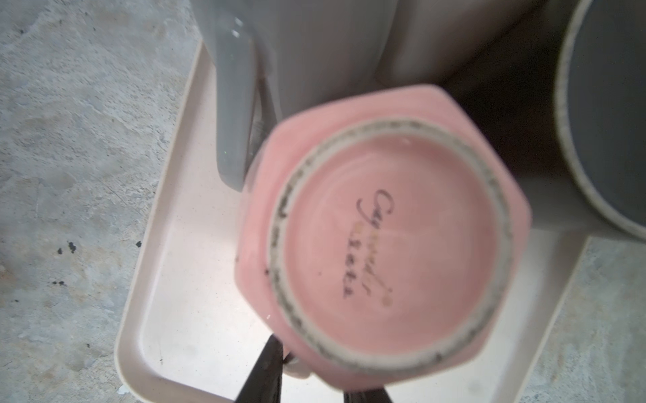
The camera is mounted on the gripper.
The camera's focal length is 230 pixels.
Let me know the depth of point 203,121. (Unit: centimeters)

It's 14.7 cm away.

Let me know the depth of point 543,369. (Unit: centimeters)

It's 17.1 cm away.

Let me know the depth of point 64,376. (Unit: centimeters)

It's 16.5 cm away.

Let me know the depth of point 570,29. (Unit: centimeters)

It's 5.5 cm away.

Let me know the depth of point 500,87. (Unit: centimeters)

It's 7.4 cm away.

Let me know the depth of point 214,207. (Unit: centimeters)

It's 15.3 cm away.

